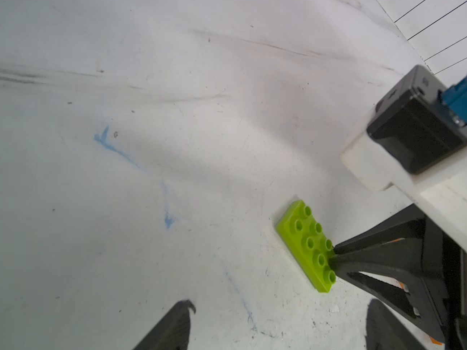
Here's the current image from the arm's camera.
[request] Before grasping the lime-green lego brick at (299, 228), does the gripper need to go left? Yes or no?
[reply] No.
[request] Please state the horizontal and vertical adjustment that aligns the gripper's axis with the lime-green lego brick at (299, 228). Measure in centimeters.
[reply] Right: 2.6 cm / down: 3.3 cm.
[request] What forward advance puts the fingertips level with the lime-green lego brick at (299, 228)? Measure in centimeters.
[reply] Approx. 8.5 cm.
